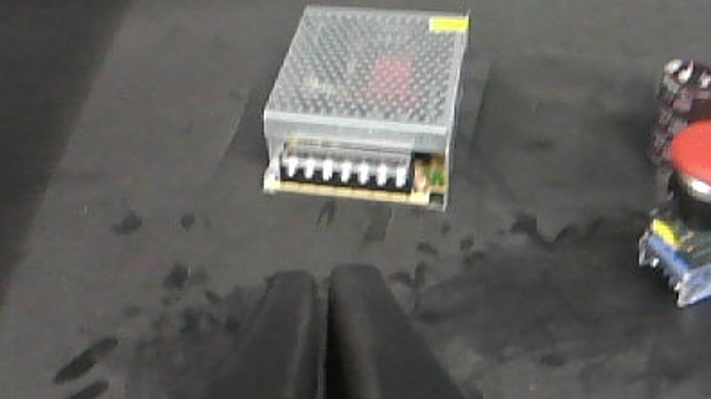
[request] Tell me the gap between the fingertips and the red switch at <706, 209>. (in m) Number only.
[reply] 0.291
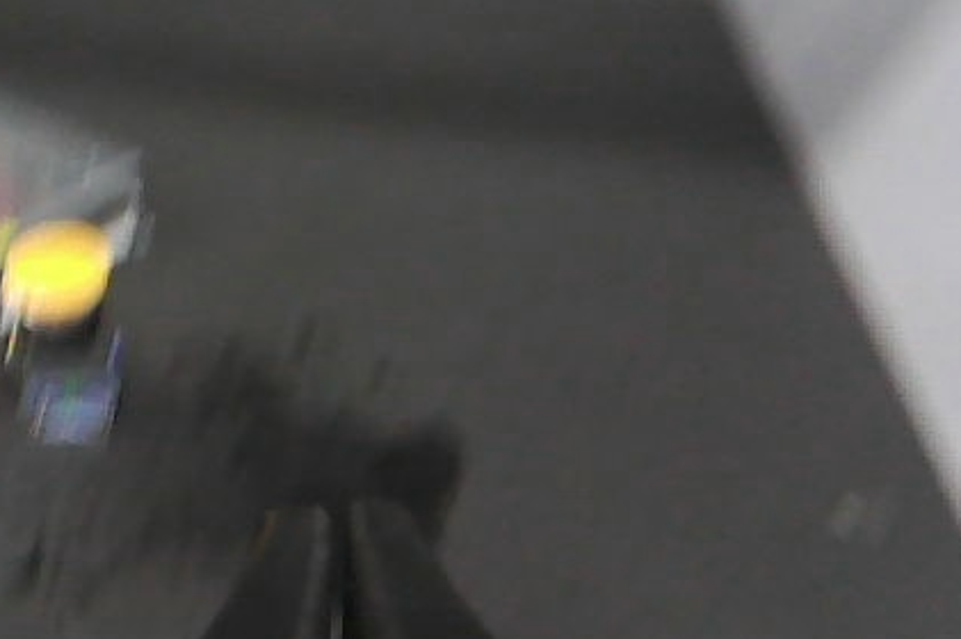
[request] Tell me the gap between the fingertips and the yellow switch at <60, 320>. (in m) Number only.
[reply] 0.314
